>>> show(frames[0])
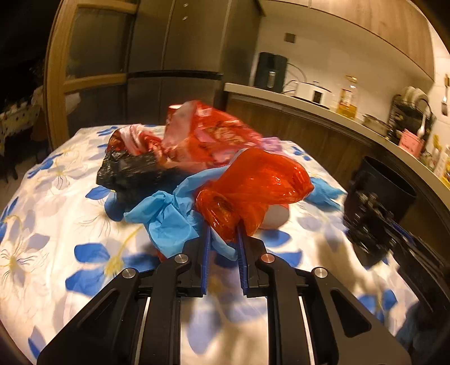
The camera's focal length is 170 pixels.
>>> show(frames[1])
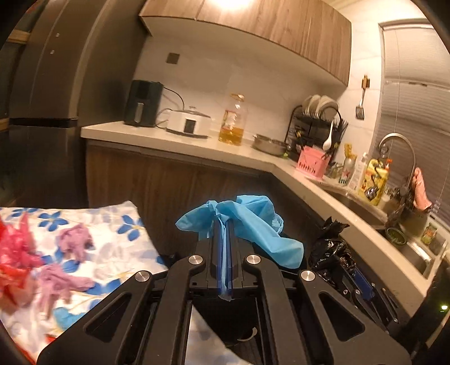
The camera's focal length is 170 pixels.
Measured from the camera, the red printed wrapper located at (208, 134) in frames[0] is 22.4 centimeters away.
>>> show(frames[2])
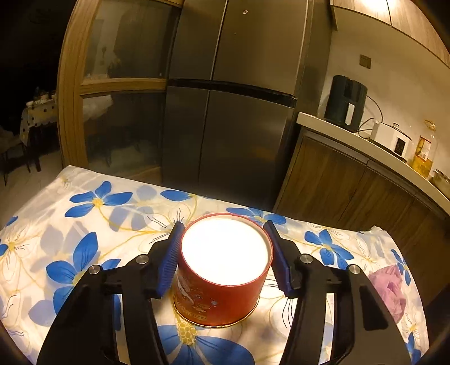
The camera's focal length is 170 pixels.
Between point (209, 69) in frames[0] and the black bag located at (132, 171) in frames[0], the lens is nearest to the black bag located at (132, 171) in frames[0].
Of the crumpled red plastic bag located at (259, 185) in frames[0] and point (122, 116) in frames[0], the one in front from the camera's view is the crumpled red plastic bag located at (259, 185) in frames[0].
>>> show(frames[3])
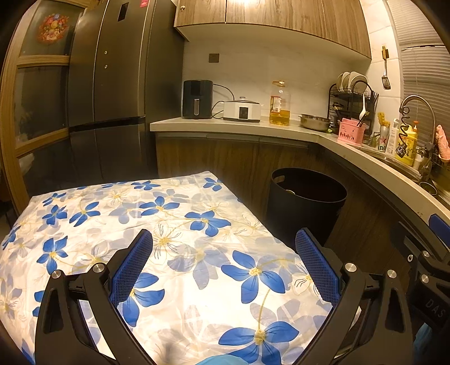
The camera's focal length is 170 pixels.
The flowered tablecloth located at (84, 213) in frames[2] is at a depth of 17.4 centimeters.
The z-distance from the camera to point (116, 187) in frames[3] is 48.0 centimeters.
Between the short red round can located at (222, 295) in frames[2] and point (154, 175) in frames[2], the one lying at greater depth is point (154, 175) in frames[2].
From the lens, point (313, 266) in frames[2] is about 6.7 centimeters away.
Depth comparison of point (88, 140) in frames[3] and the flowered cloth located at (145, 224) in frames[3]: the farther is point (88, 140) in frames[3].
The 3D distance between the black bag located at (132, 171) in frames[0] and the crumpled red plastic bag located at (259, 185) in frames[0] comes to 11.3 centimeters.
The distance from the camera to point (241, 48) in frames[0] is 86.3 centimeters.
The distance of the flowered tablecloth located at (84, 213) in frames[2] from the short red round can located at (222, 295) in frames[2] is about 20.9 centimeters.
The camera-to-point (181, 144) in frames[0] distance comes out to 22.7 centimeters.
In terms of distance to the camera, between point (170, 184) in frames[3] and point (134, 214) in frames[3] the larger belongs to point (170, 184) in frames[3].
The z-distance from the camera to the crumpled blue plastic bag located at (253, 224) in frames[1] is 11.0 centimeters.
